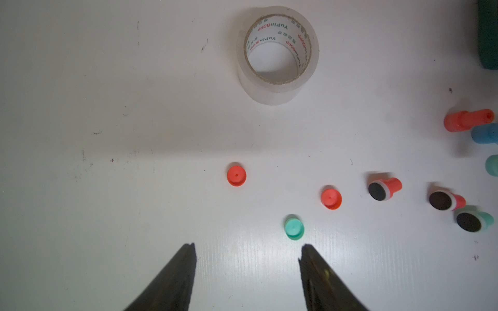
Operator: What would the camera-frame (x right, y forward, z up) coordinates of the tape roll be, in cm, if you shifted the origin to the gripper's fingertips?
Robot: (3.6, 12.2, 20.4)
